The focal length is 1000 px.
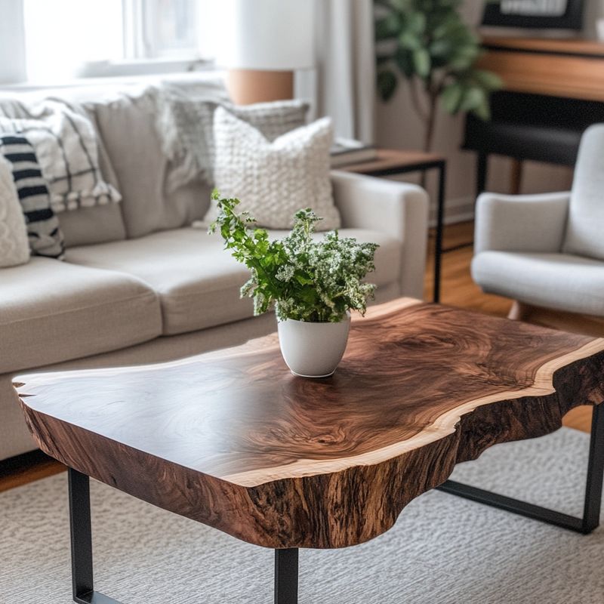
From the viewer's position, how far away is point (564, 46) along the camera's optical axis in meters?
4.80

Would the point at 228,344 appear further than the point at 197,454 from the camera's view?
Yes

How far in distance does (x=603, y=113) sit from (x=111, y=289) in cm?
315

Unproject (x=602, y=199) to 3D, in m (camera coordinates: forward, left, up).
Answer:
(3.52, -1.06, 0.36)

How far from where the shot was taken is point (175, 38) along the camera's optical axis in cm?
430

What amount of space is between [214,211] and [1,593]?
170 centimetres

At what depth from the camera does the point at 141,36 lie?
13.6ft

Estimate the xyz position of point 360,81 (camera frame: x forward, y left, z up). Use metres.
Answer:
(4.65, -0.27, 1.03)

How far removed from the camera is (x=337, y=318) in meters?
1.88

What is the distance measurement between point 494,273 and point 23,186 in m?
1.55

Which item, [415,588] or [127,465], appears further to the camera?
[415,588]

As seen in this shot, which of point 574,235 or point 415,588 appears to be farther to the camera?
point 574,235

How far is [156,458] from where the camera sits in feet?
5.03

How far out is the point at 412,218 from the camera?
3355mm

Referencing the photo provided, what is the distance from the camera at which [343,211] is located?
351 centimetres

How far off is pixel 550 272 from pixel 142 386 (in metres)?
1.79

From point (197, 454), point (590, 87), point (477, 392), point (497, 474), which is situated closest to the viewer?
point (197, 454)

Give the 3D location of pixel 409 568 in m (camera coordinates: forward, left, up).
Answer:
(2.07, -0.22, -0.55)

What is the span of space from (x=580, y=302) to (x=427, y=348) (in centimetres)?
124

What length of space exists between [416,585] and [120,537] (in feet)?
2.13

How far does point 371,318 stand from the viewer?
2.32 meters

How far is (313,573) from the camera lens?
6.69 ft

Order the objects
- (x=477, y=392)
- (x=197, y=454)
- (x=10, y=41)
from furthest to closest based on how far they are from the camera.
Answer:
1. (x=10, y=41)
2. (x=477, y=392)
3. (x=197, y=454)
